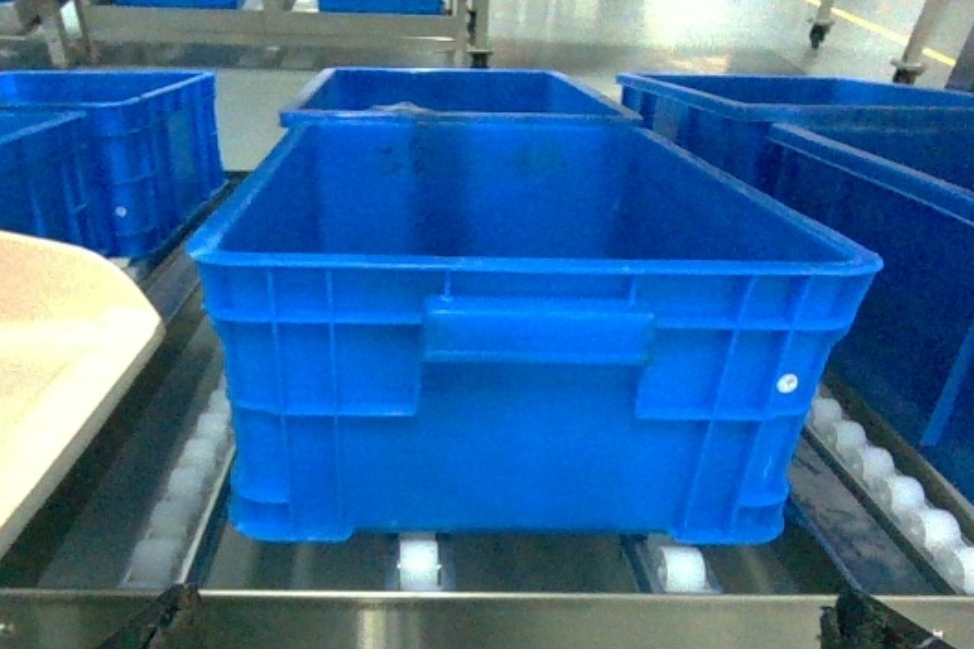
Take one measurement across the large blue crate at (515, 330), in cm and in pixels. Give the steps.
True span: about 30.2 cm
Endpoints: (217, 328), (841, 333)
Span in the image = sqrt((841 - 217)^2 + (333 - 328)^2) = 624 px
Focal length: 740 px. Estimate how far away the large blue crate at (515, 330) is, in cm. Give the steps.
Distance from the camera = focal length * true span / span in the image = 740 * 30.2 / 624 = 35.8 cm
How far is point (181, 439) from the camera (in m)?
0.55
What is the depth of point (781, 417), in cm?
38.1
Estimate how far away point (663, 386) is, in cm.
36.7
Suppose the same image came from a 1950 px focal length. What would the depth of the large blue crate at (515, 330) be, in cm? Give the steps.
Distance from the camera = focal length * true span / span in the image = 1950 * 30.2 / 624 = 94.4 cm
